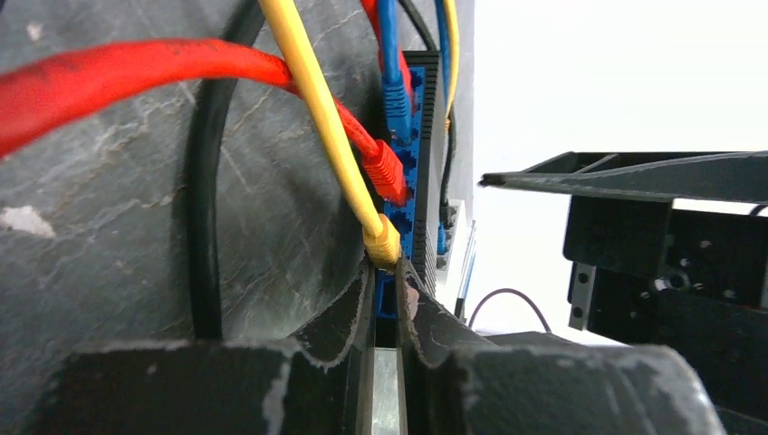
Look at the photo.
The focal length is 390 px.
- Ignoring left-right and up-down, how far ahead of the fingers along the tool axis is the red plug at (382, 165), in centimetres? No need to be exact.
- About 2cm.
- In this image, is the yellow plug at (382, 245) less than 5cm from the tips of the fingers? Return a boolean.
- true
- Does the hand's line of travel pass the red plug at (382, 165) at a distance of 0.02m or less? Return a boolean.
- false
